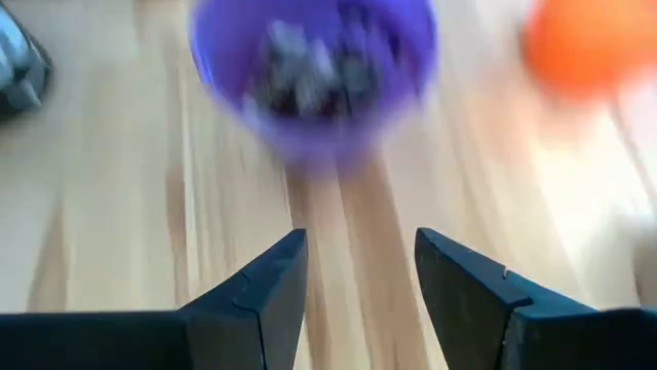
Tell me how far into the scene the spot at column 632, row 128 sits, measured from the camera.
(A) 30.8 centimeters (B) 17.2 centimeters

A

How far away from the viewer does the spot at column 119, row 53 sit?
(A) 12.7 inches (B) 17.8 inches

A

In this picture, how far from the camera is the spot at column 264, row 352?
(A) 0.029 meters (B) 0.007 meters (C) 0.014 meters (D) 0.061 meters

D

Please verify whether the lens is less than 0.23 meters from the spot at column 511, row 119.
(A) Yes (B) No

B

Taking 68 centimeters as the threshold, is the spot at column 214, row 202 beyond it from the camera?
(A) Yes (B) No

B

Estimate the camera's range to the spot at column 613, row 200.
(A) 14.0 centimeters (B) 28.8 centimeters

B

